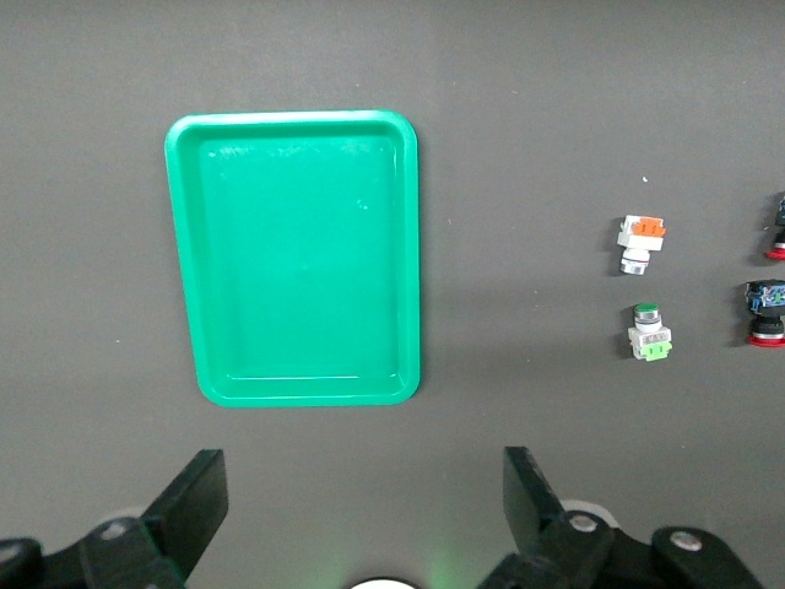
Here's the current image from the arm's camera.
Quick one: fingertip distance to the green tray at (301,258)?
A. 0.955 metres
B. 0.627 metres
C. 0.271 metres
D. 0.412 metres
D
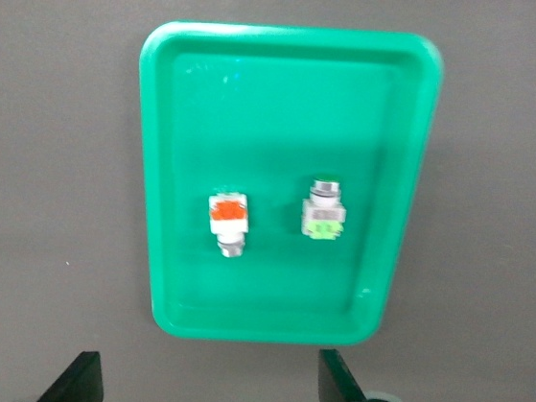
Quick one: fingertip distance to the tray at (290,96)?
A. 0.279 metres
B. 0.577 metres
A
